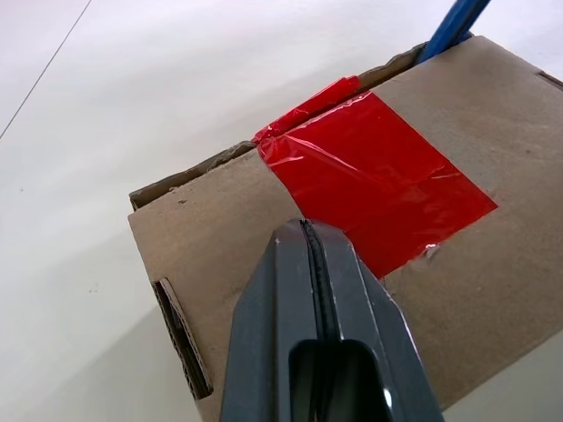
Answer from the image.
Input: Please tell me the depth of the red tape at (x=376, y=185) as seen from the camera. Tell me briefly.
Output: Estimated at 11.2 centimeters.
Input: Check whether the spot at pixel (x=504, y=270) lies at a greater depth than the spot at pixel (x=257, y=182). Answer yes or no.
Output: no
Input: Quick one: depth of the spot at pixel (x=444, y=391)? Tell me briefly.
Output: Roughly 8.2 centimeters.
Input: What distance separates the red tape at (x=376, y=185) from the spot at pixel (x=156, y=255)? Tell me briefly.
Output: About 7.1 centimeters.
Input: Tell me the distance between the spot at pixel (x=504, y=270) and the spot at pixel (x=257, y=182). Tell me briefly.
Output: roughly 7.4 centimeters
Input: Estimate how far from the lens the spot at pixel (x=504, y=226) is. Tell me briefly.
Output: The depth is 9.9 centimeters.
